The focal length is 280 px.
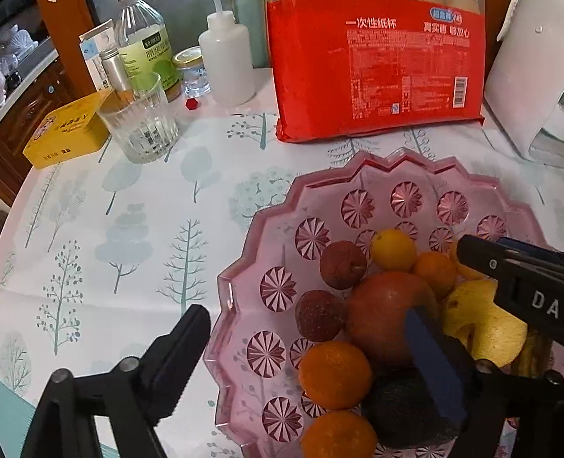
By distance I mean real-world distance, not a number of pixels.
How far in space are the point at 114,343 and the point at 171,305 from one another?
0.071 m

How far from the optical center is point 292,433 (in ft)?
0.421

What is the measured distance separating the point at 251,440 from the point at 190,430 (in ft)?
0.305

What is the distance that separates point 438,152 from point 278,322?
27.2cm

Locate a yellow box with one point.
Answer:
(65, 133)

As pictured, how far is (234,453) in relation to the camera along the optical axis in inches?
6.12

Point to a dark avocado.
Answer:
[404,410]

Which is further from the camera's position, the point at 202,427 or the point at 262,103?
the point at 262,103

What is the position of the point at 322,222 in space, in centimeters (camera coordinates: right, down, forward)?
(2.9, -0.5, 19.3)

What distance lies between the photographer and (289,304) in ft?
0.581

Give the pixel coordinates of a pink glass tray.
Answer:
(288, 289)

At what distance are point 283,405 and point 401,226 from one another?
0.160m

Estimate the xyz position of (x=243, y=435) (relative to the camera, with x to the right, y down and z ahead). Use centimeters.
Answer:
(-2.2, 10.5, 11.1)

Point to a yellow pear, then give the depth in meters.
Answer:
(480,326), 0.133 meters

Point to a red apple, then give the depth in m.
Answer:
[388, 316], 0.146 m

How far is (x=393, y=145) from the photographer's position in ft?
0.960

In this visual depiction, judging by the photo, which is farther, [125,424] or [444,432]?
[444,432]

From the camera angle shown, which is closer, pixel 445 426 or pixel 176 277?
pixel 445 426

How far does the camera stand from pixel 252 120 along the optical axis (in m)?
0.322

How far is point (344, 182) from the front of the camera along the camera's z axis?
0.628 feet

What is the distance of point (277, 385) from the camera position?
147 millimetres

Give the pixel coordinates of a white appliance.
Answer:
[560,67]

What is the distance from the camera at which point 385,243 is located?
185 mm
